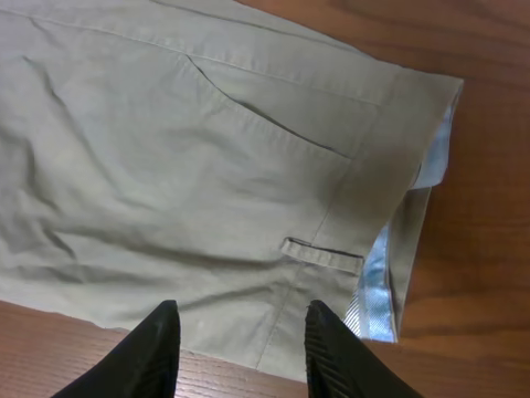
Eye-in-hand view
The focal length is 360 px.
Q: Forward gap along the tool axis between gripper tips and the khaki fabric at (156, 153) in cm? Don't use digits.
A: Nineteen centimetres
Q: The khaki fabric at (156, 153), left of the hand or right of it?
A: Left
